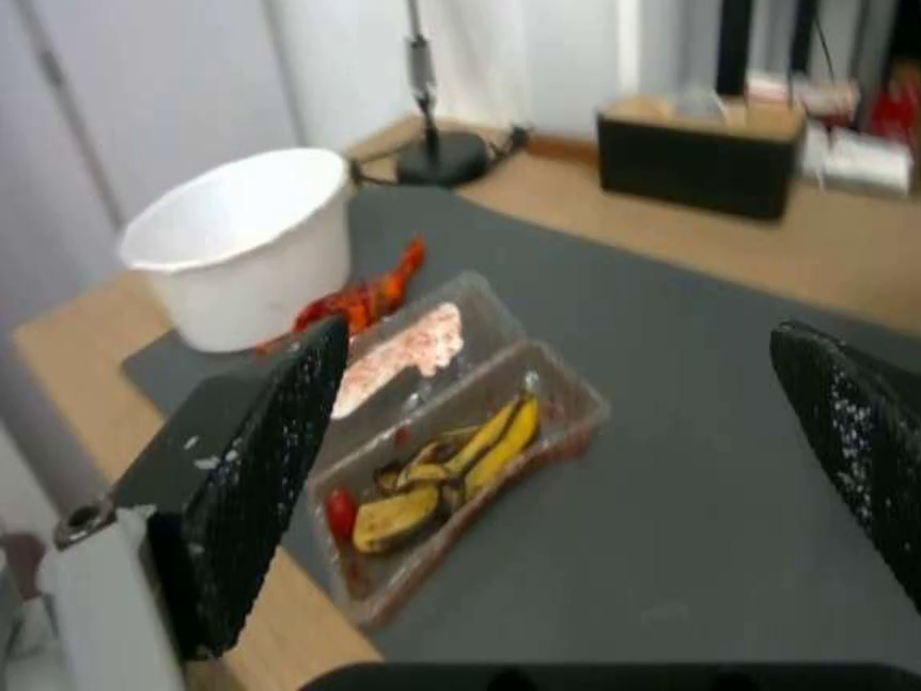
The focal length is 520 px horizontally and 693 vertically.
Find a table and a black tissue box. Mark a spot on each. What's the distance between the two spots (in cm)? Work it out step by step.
Table: pixel (63, 349), depth ≈ 58.4 cm
Black tissue box: pixel (693, 151), depth ≈ 59.6 cm
Offset across the image ≈ 73.6 cm
Depth offset = 59.6 - 58.4 = 1.2 cm
Straight-line distance = √(offset across the image² + depth offset²) = √(73.6² + 1.2²) = 73.6 cm
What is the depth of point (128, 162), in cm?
105.4
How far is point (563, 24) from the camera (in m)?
0.709
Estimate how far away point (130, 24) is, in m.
1.008
